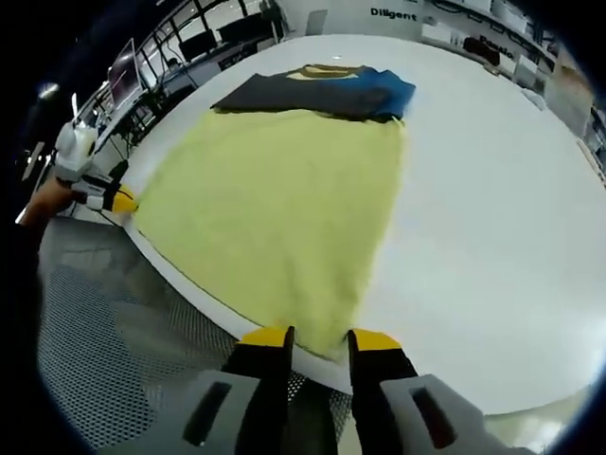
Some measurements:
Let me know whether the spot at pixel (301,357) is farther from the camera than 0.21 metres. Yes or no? no
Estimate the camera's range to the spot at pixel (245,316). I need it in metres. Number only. 0.133
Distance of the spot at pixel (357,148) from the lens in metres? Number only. 0.182
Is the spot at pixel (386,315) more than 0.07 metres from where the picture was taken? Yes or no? yes
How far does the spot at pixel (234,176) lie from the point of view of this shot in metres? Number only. 0.195
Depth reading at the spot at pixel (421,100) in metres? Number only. 0.216
